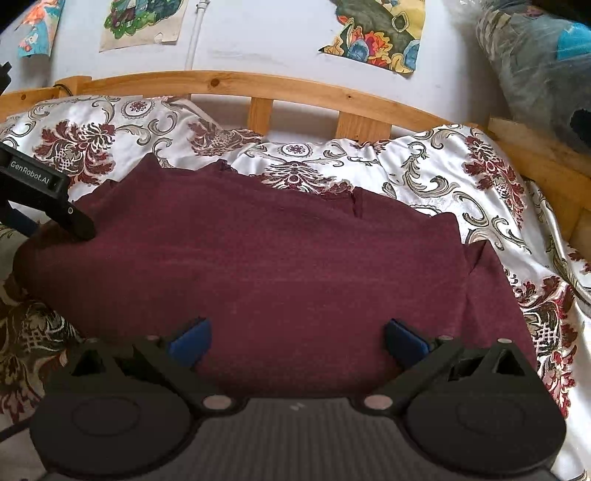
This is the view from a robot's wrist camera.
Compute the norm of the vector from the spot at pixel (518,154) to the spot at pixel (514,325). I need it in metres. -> It comes to 0.483 m.
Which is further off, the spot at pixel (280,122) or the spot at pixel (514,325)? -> I think the spot at pixel (280,122).
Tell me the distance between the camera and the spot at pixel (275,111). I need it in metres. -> 0.533 m, roughly.
